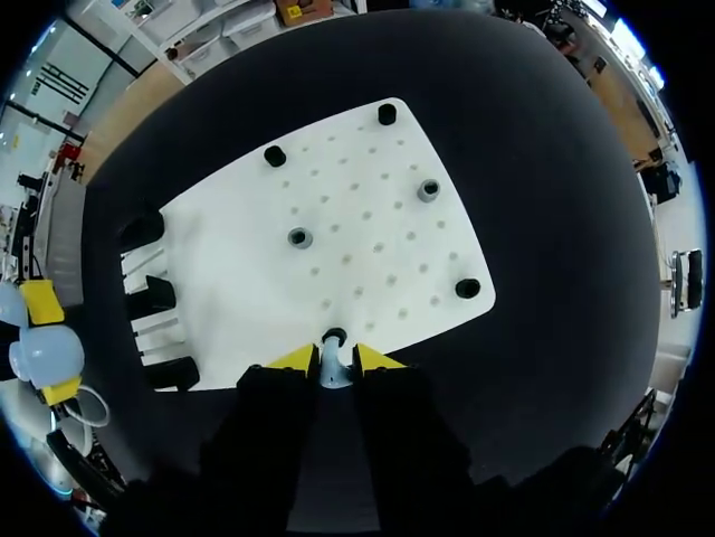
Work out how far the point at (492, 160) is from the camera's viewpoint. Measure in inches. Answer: I'd say 5.3 inches.
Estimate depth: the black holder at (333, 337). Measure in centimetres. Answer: 12.0 centimetres or so.
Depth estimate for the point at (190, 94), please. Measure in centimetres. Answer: About 18.3 centimetres from the camera.
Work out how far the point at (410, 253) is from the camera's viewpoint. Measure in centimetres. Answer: That's 13.1 centimetres.
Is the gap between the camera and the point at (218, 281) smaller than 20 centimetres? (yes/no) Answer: Yes.
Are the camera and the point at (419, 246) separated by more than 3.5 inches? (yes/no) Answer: Yes.
